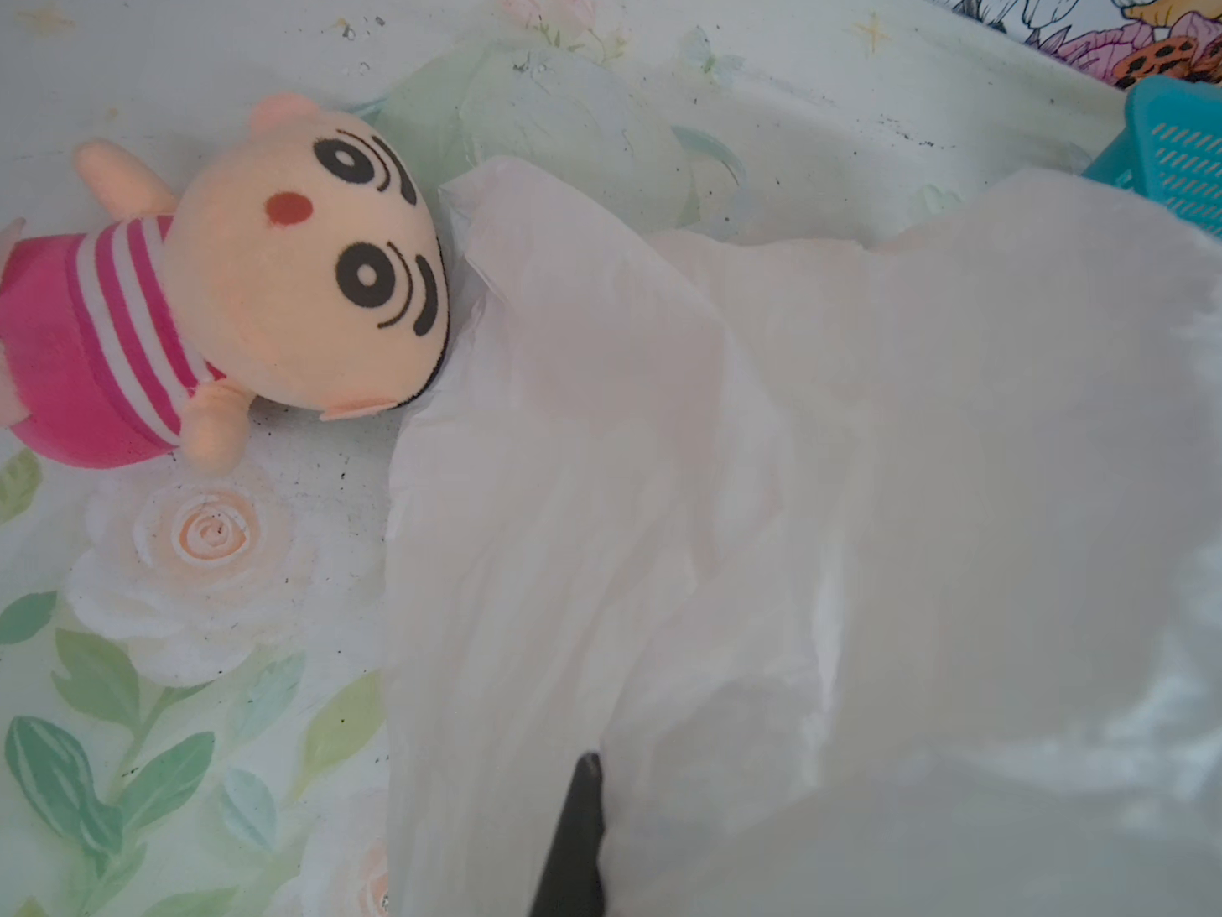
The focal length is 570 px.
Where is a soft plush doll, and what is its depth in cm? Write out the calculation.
Position in the image: (269, 286)
Edge pixels: (140, 162), (219, 471)
Span in the image = √((219 - 140)² + (471 - 162)²) = 319 px
True span ≈ 12.2 cm
Distance = focal length × true span / span in the image = 570 × 12.2 / 319 = 21.8 cm
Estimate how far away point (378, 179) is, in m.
0.223
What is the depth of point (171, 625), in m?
0.249
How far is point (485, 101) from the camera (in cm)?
33.7
